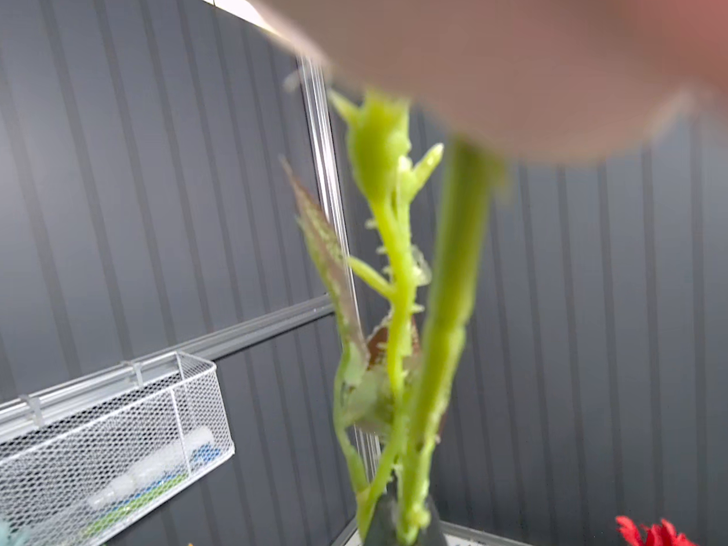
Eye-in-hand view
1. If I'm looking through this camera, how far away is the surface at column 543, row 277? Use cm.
62.3 centimeters or so.
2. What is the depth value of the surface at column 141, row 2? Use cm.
55.7 centimeters.
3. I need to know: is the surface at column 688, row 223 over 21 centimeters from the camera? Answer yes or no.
Yes.
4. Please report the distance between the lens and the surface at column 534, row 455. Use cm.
That's 68.2 centimeters.
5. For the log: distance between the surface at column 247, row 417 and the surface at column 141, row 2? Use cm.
57.1 centimeters
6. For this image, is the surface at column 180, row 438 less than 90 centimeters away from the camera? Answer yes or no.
Yes.
